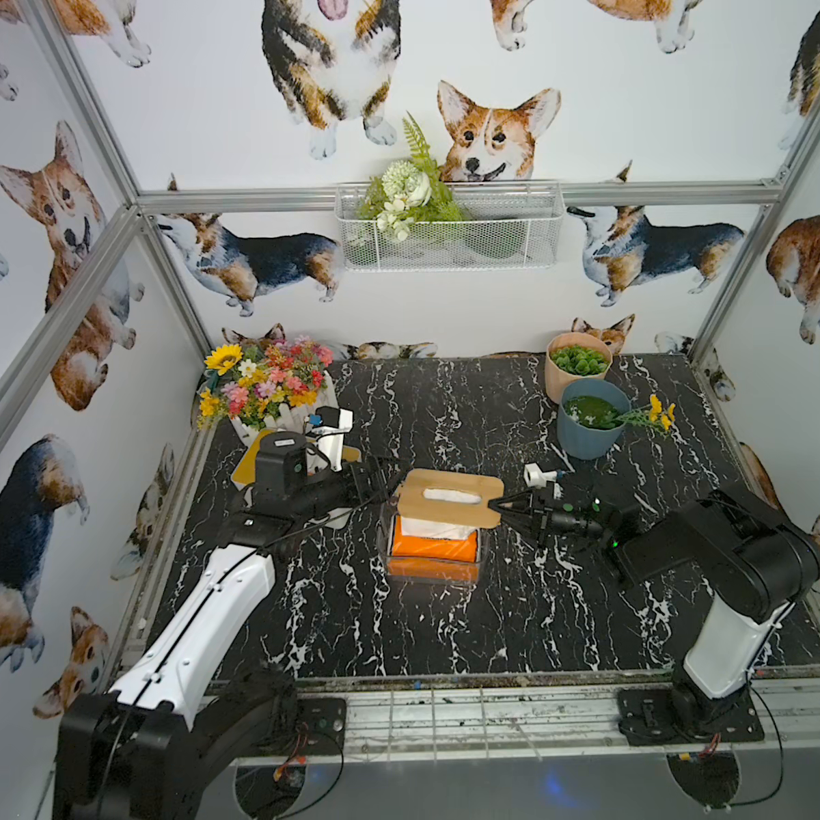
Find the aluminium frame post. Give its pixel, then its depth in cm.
(780, 192), 93.5 cm
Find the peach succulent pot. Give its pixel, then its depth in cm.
(568, 357), 106.9 cm
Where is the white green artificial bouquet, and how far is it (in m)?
(406, 192), 0.801 m
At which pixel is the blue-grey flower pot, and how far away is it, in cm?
(588, 423), 103.1 cm
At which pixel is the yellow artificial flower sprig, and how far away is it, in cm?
(651, 415), 93.3 cm
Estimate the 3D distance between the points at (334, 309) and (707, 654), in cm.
93.8
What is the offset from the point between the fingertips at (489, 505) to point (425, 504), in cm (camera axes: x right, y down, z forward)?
-10.6, 0.0, 0.5
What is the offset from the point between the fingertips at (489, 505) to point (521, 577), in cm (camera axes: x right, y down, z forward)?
6.2, 13.7, 5.6
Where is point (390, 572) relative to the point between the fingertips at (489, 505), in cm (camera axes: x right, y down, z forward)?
-16.8, 12.6, 4.7
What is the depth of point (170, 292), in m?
1.06
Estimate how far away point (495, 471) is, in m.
1.04
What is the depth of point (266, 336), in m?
1.22
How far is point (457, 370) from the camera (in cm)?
122.8
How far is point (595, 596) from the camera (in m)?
0.88
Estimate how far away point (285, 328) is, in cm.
120.4
